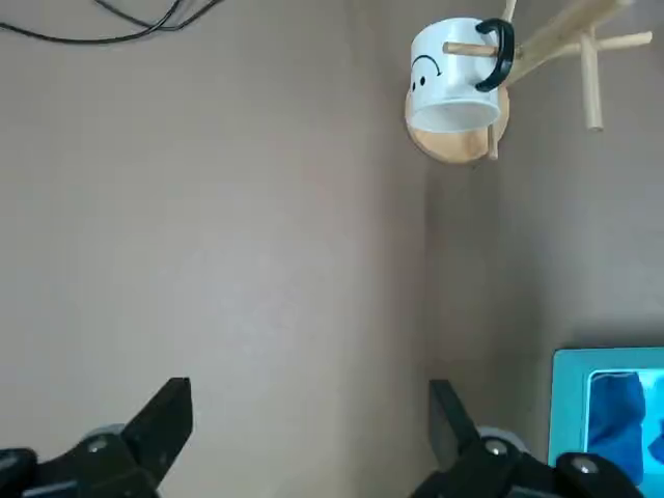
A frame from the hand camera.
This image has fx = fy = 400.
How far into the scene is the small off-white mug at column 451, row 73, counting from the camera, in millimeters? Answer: 374 mm.
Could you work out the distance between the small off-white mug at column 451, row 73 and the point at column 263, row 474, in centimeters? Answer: 64.2 cm.
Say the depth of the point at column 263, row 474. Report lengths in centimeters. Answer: 65.5 cm.
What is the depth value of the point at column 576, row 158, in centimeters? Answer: 60.0 cm.
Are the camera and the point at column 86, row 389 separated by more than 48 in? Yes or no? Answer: No.
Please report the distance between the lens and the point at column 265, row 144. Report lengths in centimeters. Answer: 59.0 cm.
